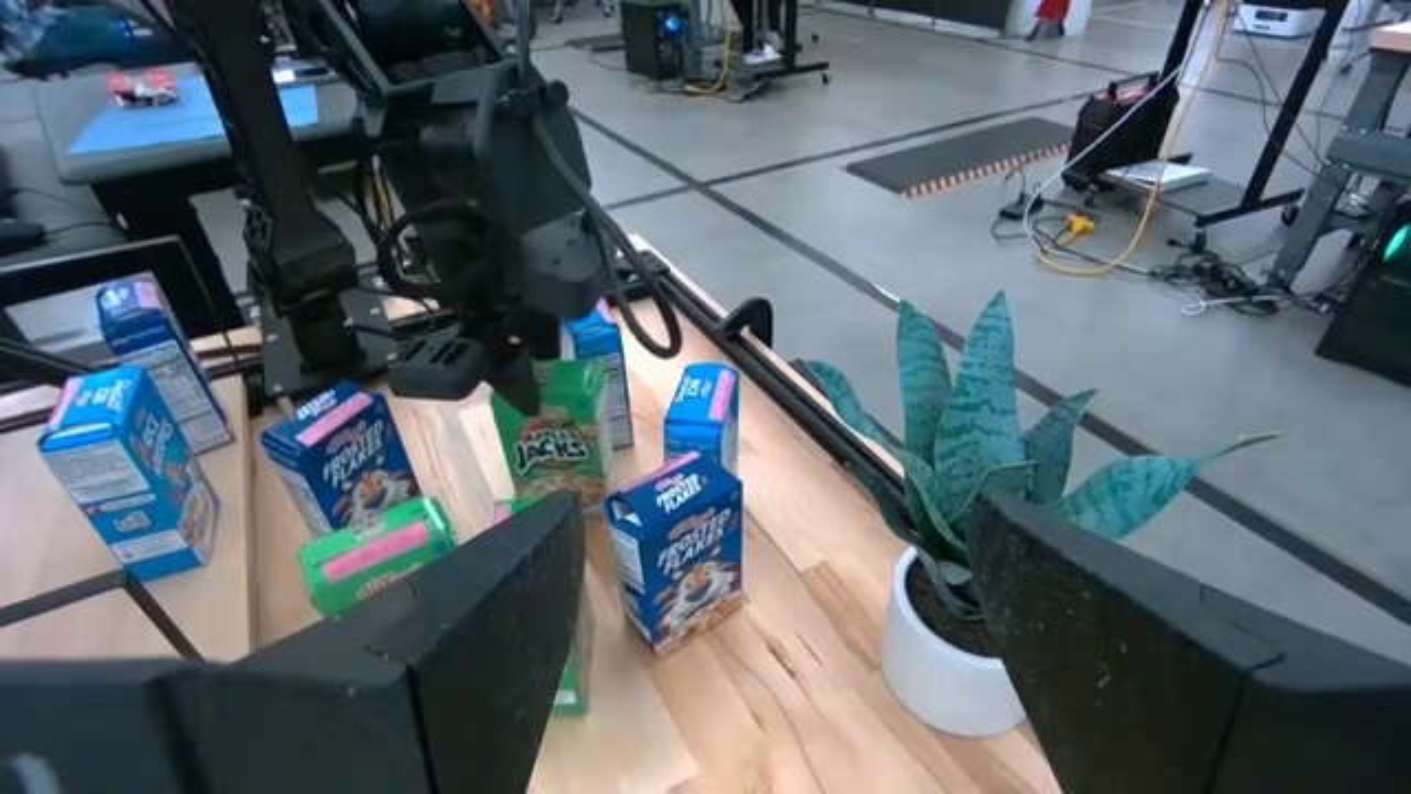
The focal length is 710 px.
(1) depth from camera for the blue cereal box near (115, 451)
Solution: Roughly 16.0 inches
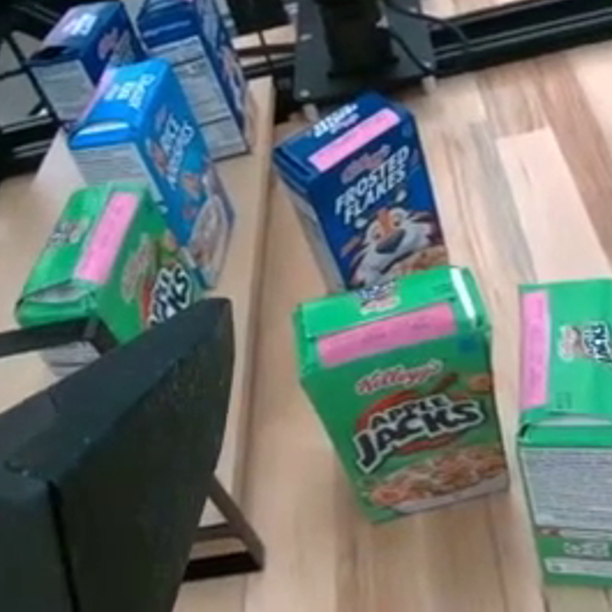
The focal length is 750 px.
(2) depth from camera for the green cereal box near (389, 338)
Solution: Roughly 11.5 inches
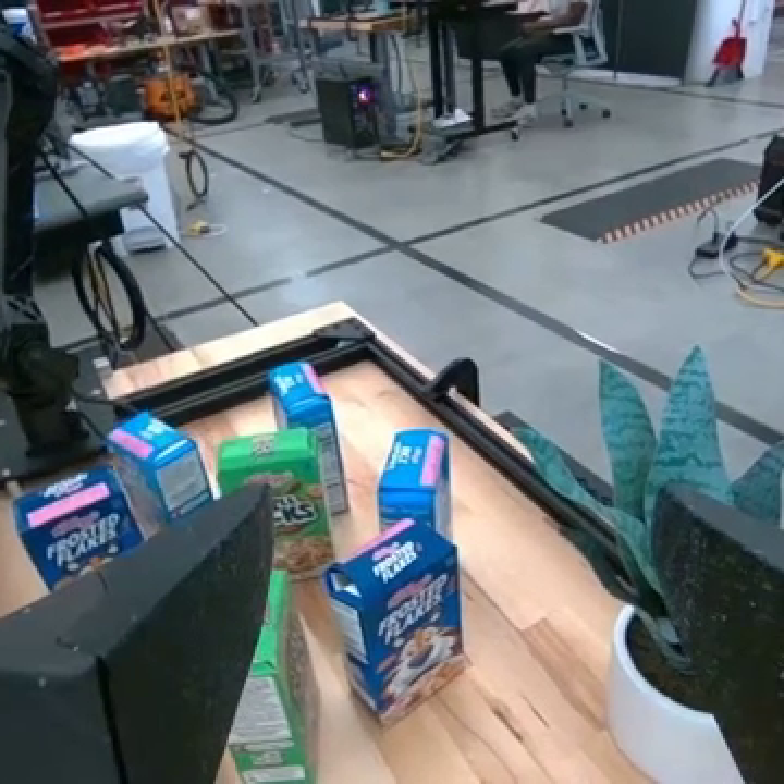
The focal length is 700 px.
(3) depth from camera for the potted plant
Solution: Roughly 15.5 inches
